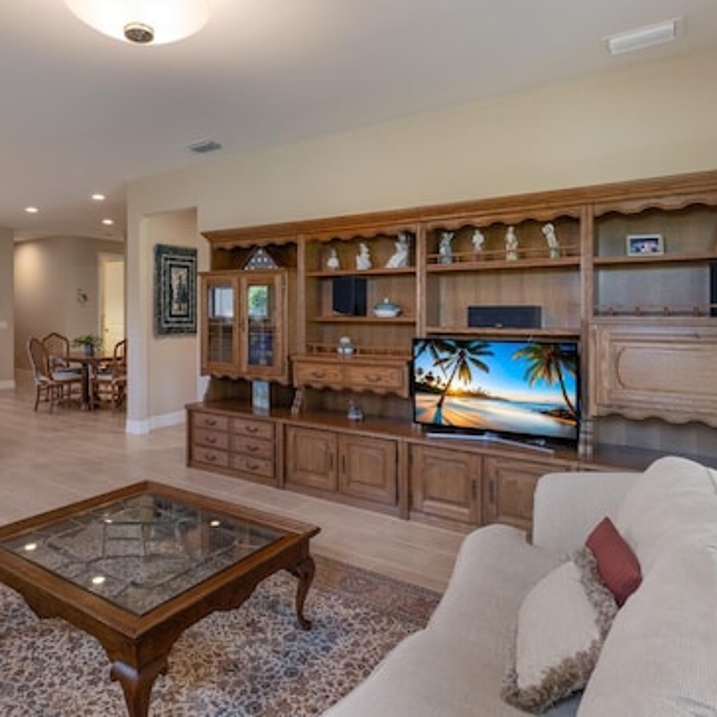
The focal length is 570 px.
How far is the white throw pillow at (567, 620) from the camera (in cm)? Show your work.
Opposite edges: (588, 550), (523, 710)
Actual span: about 40.6 cm
Span in pixels = sqrt((588 - 523)^2 + (710 - 550)^2) = 173 px
Distance = focal length * actual span / span in pixels = 570 * 40.6 / 173 = 133.8 cm
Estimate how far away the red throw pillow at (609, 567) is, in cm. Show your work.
Opposite edges: (591, 530), (635, 591)
Actual span: about 19.3 cm
Span in pixels = sqrt((635 - 591)^2 + (591 - 530)^2) = 75 px
Distance = focal length * actual span / span in pixels = 570 * 19.3 / 75 = 146.7 cm
